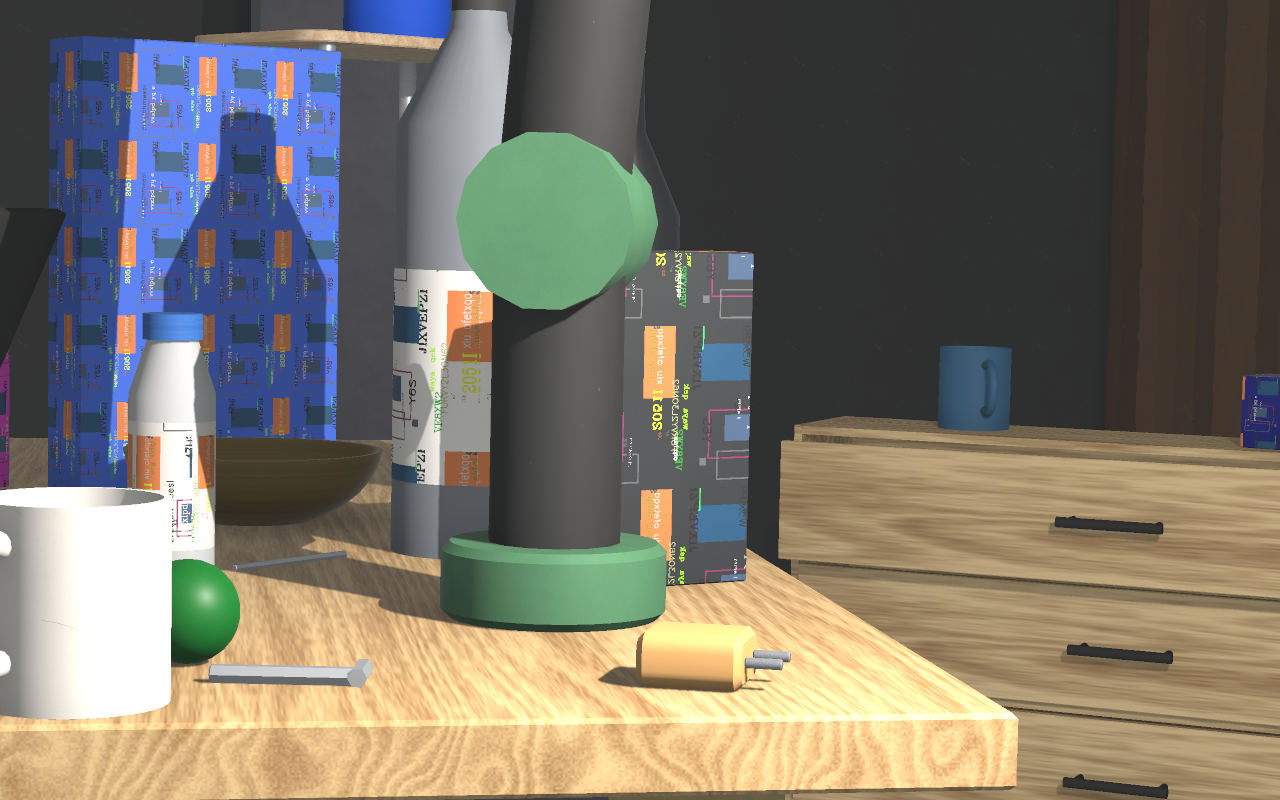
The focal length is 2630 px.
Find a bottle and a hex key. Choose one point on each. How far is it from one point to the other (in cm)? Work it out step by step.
Bottle: at (175, 429), depth: about 130.4 cm
Hex key: at (292, 674), depth: about 103.1 cm
Offset across the image: about 13.2 cm
Depth offset = 130.4 - 103.1 = 27.3 cm
Distance = sqrt(offset across the image^2 + depth offset^2) = sqrt(13.2^2 + 27.3^2) = 30.3 cm
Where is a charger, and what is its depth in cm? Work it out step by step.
Pixel: (702, 656)
Opposite edges: (636, 652), (789, 661)
Apparent size = sqrt((789 - 636)^2 + (661 - 652)^2) = 153 px
Actual size: about 6.1 cm
Distance = focal length * actual size / apparent size = 2630 * 6.1 / 153 = 104.9 cm
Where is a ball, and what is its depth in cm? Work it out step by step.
Pixel: (201, 611)
Opposite edges: (205, 562), (205, 659)
Apparent size = 659 - 562 = 97 px
Actual size: about 3.9 cm
Distance = focal length * actual size / apparent size = 2630 * 3.9 / 97 = 105.7 cm
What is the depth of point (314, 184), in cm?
169.1
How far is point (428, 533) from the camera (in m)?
1.413
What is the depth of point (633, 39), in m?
1.186
